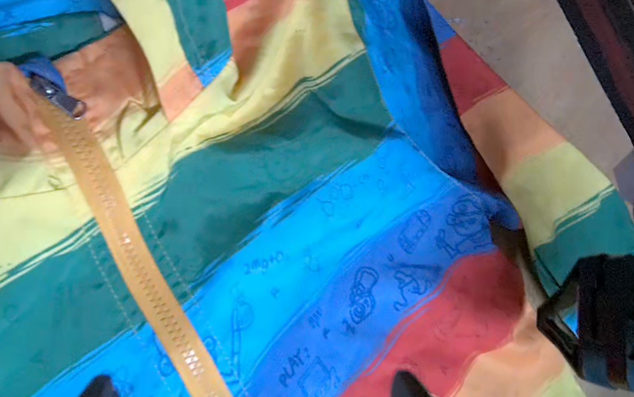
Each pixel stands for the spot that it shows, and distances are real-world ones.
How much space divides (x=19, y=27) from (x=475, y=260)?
324 mm

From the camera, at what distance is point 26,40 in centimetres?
20.6

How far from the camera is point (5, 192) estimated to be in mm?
186

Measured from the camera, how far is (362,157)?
313mm

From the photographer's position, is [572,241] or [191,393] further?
[572,241]

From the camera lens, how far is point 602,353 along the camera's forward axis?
299 mm

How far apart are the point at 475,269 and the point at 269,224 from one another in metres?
0.167

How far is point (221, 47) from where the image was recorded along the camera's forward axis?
247 millimetres

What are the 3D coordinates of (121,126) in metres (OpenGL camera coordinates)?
(-0.100, 0.034, -0.225)

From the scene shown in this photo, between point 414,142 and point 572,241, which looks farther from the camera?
point 572,241

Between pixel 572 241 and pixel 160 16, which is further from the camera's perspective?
pixel 572 241

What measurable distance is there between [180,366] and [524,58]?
39.5 cm

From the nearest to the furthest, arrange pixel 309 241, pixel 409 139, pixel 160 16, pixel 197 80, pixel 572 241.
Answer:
1. pixel 160 16
2. pixel 197 80
3. pixel 309 241
4. pixel 409 139
5. pixel 572 241

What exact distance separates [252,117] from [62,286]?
135 millimetres

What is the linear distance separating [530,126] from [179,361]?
0.986 ft

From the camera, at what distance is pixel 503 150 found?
14.96 inches

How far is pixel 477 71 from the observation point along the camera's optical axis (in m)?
0.382

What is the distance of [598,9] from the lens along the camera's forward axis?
20.48 inches

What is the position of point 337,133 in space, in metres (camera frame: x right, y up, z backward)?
(0.012, 0.040, -0.303)

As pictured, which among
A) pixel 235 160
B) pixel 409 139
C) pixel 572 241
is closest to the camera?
pixel 235 160

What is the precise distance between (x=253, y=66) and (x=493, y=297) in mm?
230

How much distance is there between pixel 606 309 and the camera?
29.4 centimetres

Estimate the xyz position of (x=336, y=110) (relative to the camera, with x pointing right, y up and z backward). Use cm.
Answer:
(1.1, 5.6, -31.3)
